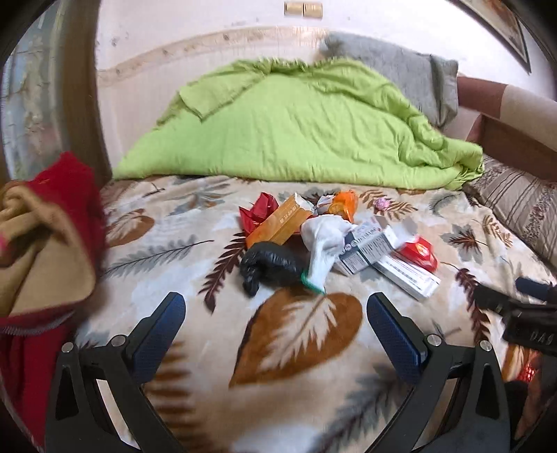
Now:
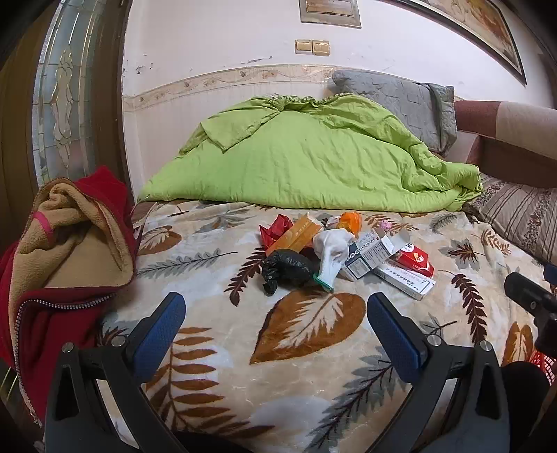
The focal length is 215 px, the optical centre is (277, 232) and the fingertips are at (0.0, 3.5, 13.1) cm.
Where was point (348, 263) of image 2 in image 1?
[343, 256]
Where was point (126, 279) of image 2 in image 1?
[88, 291]
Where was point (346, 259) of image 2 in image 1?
[341, 252]
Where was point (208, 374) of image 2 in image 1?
[184, 399]
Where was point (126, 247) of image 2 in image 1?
[84, 253]
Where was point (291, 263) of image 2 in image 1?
[275, 262]
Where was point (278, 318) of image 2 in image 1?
[260, 329]
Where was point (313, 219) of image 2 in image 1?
[302, 202]
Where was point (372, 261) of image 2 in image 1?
[371, 255]
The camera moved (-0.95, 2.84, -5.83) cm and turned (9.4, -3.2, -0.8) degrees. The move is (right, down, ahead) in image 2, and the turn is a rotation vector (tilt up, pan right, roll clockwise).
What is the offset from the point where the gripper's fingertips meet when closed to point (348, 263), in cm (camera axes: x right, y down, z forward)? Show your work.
Match in image 1: (343, 256)
Lens distortion: small
Without the rotation = (343, 256) rotated by (-9.4, 3.2, 0.8) degrees = (358, 295)
Disparity in y = 295 - 263 = 32 px
Pixels from centre = 295 - 232 = 63 px
Depth = (focal length * move down - pixels from centre * move ahead) / disparity = (215 * 2.84 - 63 * (-5.83)) / 32 = (610.6 - (-367.29)) / 32 = 977.89 / 32 = 30.6 cm
Right of the camera ~ 10.7 cm
Down from the camera ~ 4.6 cm
Offset = (right, down, depth) - fingertips = (10.7, 4.6, 30.6) - (0.0, 3.5, 13.1) = (10.7, 1.1, 17.5) cm
Between the fingers? no
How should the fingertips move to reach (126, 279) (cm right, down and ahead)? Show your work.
Match in image 1: (88, 291)
Lens distortion: too large to triangulate
Depth by eye ~ 21.7 cm
Right of the camera ~ -18.9 cm
Down from the camera ~ 6.0 cm
Offset = (right, down, depth) - fingertips = (-18.9, 6.0, 21.7) - (0.0, 3.5, 13.1) = (-18.9, 2.5, 8.6) cm
Between the fingers? no
